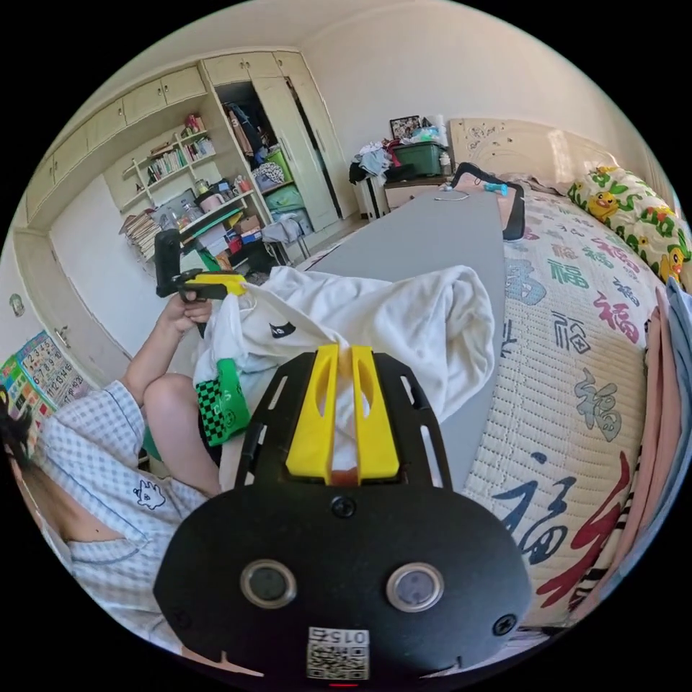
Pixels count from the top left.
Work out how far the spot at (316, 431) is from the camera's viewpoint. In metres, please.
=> 0.070 metres, roughly.
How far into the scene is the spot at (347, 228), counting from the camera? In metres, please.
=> 2.738 metres or so.
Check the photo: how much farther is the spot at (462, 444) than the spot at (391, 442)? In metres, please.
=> Approximately 0.113 metres.
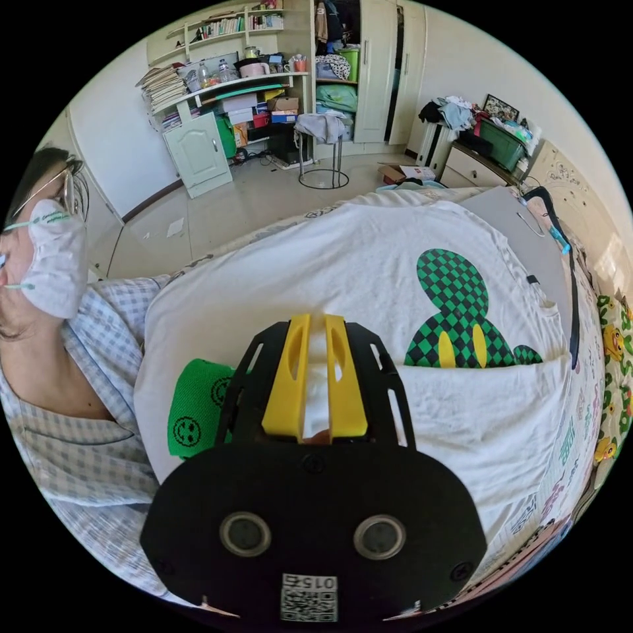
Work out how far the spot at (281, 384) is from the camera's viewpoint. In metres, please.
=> 0.074 metres, roughly.
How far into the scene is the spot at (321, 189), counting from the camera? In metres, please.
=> 1.317 metres or so.
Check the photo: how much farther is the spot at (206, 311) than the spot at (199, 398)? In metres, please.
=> Approximately 0.087 metres.
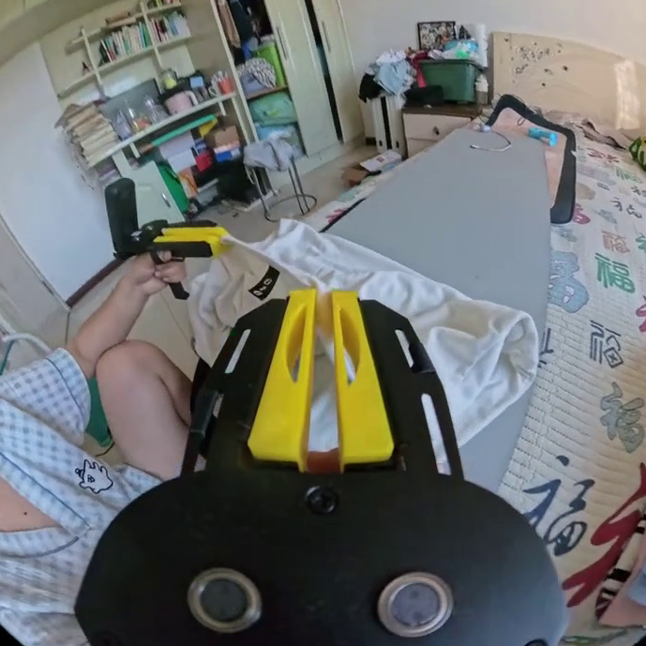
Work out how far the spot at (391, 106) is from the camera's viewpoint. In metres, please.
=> 1.717 metres, roughly.
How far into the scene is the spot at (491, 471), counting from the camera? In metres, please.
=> 0.250 metres or so.
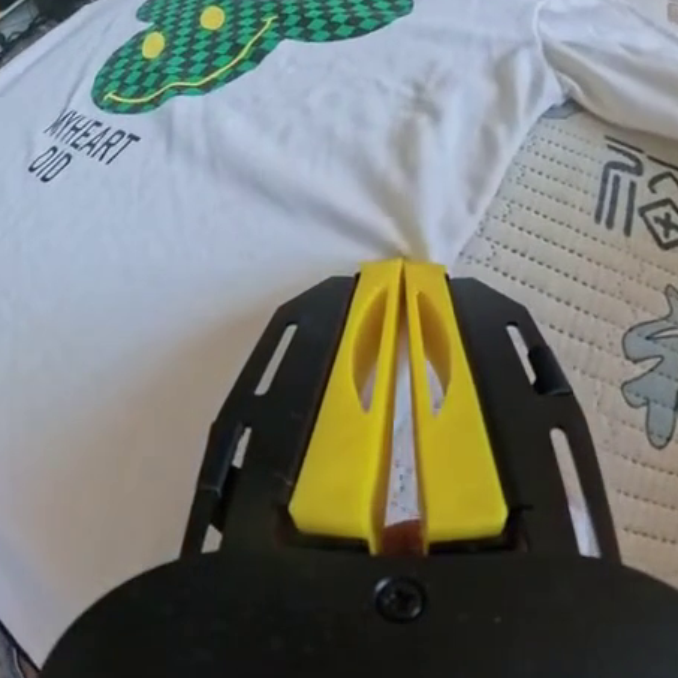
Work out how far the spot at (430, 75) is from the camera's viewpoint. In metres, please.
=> 0.246 metres, roughly.
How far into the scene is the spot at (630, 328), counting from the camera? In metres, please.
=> 0.185 metres or so.
